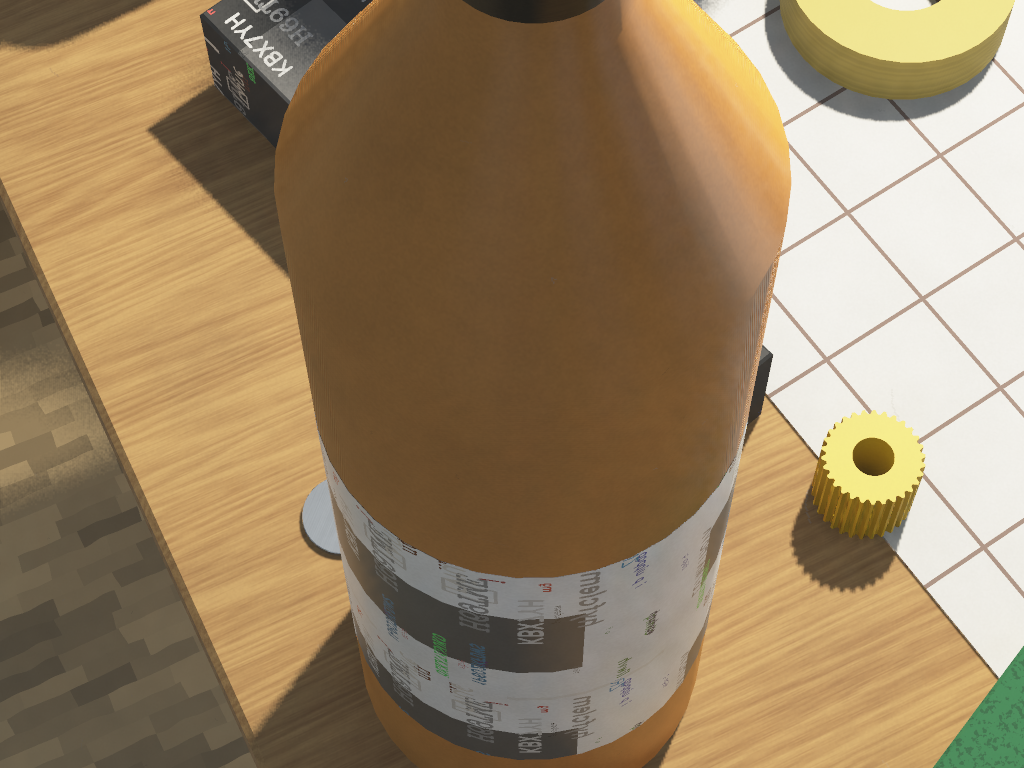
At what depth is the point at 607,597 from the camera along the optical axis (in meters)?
0.458

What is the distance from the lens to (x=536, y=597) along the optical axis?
45.1 cm

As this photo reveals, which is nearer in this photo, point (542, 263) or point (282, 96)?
point (542, 263)

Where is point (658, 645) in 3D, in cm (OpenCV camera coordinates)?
(3.2, 5.7, 50.4)

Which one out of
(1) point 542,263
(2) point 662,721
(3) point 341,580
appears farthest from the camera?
(3) point 341,580

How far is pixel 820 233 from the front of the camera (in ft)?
2.145

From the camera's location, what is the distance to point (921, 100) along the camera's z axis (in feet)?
2.210

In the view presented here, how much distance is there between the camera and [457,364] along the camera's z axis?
371 mm

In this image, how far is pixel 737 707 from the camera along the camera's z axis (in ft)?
1.942

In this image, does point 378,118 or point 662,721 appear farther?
point 662,721

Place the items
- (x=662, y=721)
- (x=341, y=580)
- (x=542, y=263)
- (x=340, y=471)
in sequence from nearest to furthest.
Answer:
(x=542, y=263) → (x=340, y=471) → (x=662, y=721) → (x=341, y=580)

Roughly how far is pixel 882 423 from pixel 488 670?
15.8cm

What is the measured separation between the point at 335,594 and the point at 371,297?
0.246 metres

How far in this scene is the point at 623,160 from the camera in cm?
35.1

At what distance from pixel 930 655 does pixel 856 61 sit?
0.175 metres

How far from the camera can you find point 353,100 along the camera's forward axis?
36.5cm

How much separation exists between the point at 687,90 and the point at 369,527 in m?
0.134

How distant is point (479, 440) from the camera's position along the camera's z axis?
1.276ft

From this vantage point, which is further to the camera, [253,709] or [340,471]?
[253,709]

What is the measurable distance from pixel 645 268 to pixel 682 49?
35mm

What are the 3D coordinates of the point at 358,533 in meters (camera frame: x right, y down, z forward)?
(-0.031, 0.030, 0.467)

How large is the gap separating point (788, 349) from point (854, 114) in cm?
8.0

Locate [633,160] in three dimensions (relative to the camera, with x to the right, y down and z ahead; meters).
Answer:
(0.019, -0.034, 0.352)
